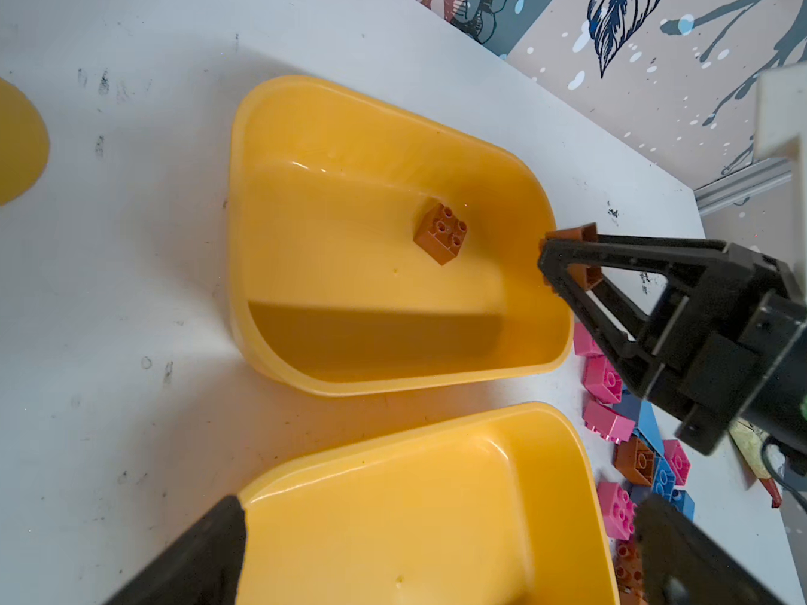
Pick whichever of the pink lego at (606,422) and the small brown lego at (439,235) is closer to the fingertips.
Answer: the small brown lego
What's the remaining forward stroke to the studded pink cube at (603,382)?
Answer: 245 mm
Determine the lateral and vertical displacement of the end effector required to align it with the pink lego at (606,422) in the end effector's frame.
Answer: right: 159 mm; down: 193 mm
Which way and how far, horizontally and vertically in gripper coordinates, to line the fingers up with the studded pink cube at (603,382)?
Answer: right: 160 mm; down: 169 mm
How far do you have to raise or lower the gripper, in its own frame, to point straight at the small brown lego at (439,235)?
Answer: down: 20 mm
